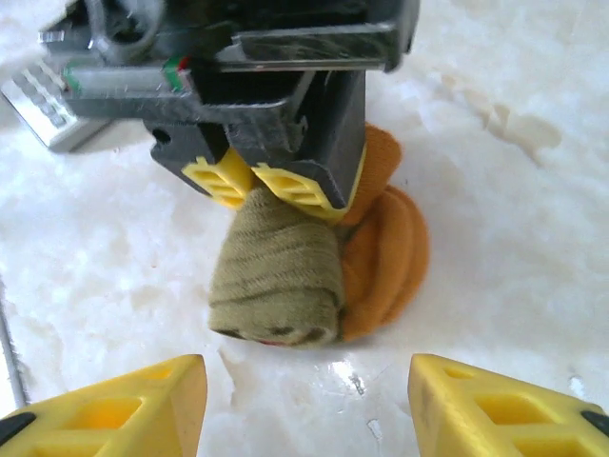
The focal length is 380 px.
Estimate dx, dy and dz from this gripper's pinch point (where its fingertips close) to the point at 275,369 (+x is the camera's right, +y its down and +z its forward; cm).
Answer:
(-1.3, 2.4, 6.8)

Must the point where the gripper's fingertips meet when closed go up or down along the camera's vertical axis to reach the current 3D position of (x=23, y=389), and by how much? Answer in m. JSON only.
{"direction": "down", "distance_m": 0.037}

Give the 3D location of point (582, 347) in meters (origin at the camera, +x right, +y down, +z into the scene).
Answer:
(0.114, 0.047, 0.151)

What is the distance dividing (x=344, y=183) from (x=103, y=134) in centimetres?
18.4

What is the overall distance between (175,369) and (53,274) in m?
0.16

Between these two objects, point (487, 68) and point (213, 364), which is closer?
point (213, 364)

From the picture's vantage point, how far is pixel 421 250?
170mm

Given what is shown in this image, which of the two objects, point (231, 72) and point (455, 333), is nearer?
point (231, 72)

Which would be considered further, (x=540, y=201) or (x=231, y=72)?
(x=540, y=201)

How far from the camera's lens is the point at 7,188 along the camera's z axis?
22.6 cm

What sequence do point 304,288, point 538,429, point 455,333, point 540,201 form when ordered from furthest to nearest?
point 540,201 > point 455,333 > point 304,288 > point 538,429

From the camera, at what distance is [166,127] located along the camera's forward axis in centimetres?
11.0

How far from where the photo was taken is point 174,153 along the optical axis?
4.74 inches

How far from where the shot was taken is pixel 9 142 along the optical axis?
243 mm

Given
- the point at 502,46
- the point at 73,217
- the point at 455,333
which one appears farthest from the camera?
the point at 502,46

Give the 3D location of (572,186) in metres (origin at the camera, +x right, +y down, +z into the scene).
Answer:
(0.133, -0.023, 0.183)

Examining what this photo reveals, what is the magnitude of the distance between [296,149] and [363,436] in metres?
0.12

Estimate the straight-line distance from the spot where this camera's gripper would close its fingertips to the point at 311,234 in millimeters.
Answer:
57

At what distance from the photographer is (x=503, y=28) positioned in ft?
0.78

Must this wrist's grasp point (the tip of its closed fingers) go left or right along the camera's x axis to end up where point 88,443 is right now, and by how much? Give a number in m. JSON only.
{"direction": "left", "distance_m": 0.033}

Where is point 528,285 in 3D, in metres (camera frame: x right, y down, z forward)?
(0.099, 0.023, 0.165)

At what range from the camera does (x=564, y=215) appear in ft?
0.58

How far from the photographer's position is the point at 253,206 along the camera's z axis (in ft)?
0.46

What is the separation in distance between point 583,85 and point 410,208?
5.28 inches

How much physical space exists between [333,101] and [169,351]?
0.428 feet

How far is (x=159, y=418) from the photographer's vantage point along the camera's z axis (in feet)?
0.20
